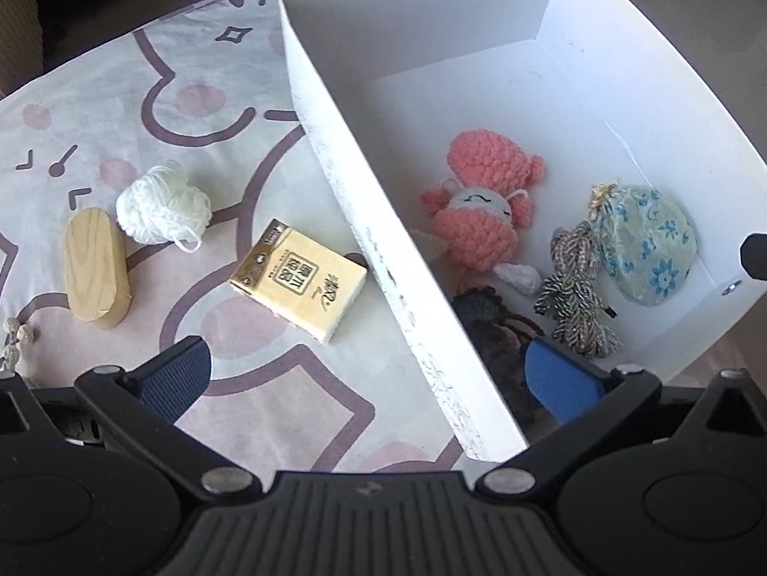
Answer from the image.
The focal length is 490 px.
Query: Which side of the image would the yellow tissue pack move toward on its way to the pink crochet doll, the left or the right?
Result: right
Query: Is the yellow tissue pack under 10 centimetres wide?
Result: yes
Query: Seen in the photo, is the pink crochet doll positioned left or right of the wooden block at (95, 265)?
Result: right
